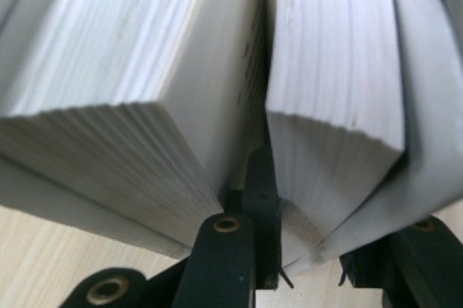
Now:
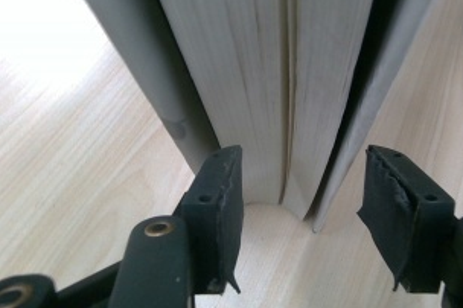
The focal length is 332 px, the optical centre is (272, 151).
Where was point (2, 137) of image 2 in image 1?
[54, 234]
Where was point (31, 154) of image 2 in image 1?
[82, 246]
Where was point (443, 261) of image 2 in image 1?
on the gripper
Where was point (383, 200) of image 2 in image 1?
on the gripper
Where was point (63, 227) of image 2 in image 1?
out of view
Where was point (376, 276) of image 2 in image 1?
out of view
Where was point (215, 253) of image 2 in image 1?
on the gripper
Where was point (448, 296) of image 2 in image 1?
on the gripper
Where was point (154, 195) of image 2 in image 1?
hidden
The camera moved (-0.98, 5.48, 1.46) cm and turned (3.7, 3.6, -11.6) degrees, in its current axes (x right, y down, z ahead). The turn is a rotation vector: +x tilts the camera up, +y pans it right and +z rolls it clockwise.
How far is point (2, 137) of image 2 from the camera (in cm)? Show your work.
Same point in image 1: (54, 234)
Lens distortion: small
Without the rotation = (54, 234) rotated by (-3.7, -3.6, 11.6) degrees = (4, 211)
Shift in y = 211 − 137 = 74 px
Pixels from centre = 211 − 151 = 60 px
Depth = (focal length × move down − pixels from centre × move ahead) / shift = (332 × 5.48 − 60 × 1.46) / 74 = (1819.36 − 87.6) / 74 = 1731.76 / 74 = 23.4 cm
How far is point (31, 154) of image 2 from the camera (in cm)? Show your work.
Same point in image 1: (82, 246)
Lens distortion: small
Without the rotation = (82, 246) rotated by (-3.7, -3.6, 11.6) degrees = (31, 229)
Shift in y = 229 − 154 = 75 px
Pixels from centre = 229 − 151 = 78 px
Depth = (focal length × move down − pixels from centre × move ahead) / shift = (332 × 5.48 − 78 × 1.46) / 75 = (1819.36 − 113.88) / 75 = 1705.48 / 75 = 22.7 cm
